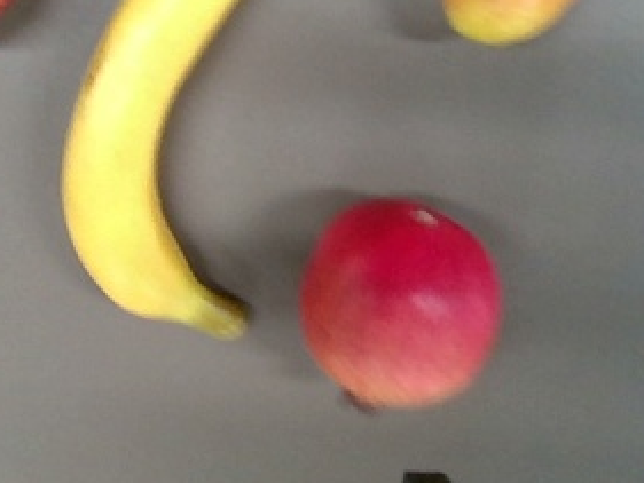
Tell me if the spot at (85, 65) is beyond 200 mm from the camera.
yes

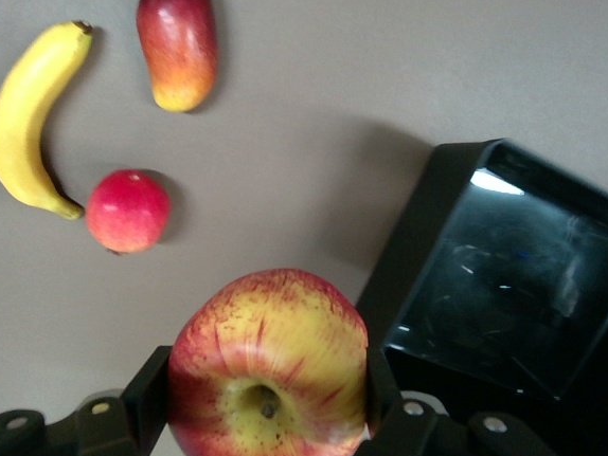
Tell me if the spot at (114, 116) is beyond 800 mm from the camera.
no

